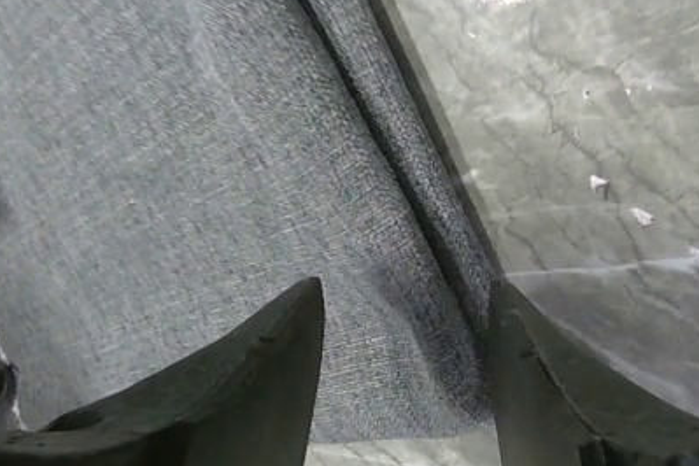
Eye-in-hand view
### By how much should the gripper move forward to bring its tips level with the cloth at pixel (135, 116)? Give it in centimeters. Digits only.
5.8

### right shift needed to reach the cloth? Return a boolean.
false

